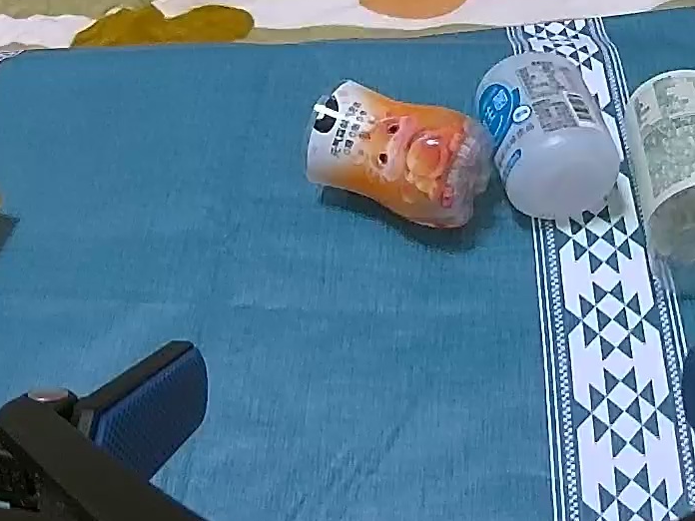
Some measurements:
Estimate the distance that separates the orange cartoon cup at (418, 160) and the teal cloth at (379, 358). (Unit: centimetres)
About 9.7 cm.
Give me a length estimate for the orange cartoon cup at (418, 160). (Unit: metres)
close to 0.094 m
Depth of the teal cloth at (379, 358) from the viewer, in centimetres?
The teal cloth at (379, 358) sits about 34.5 cm away.
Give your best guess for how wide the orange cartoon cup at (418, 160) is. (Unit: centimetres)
My estimate is 5.3 cm.
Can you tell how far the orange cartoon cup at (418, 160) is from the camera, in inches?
The camera is 14.1 in from the orange cartoon cup at (418, 160).
